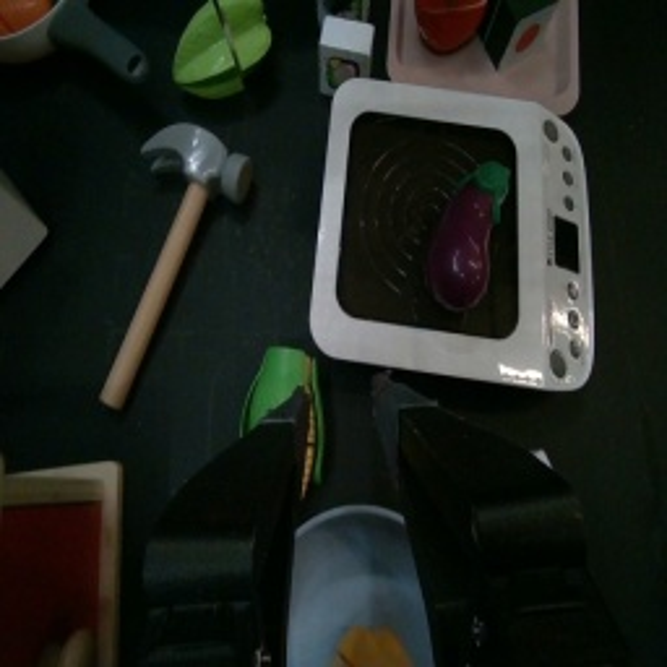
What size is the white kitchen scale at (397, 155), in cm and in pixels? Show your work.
Real size: about 17.9 cm
Opposite edges: (321, 218), (590, 250)
Apparent size = sqrt((590 - 321)^2 + (250 - 218)^2) = 271 px
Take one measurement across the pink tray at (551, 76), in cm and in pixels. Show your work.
Real size: about 15.0 cm
Opposite edges: (389, 57), (577, 57)
Apparent size = 577 - 389 = 188 px
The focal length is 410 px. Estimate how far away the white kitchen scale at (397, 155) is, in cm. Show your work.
Distance = focal length * real size / apparent size = 410 * 17.9 / 271 = 27.1 cm
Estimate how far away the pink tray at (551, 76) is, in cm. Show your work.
Distance = focal length * real size / apparent size = 410 * 15.0 / 188 = 32.7 cm
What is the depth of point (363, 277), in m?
0.26
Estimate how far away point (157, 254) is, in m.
0.29
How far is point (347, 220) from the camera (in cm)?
26.6
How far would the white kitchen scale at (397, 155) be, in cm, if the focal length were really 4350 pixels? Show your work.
Distance = focal length * real size / apparent size = 4350 * 17.9 / 271 = 287.3 cm
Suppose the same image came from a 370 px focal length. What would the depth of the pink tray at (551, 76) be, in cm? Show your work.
Distance = focal length * real size / apparent size = 370 * 15.0 / 188 = 29.5 cm
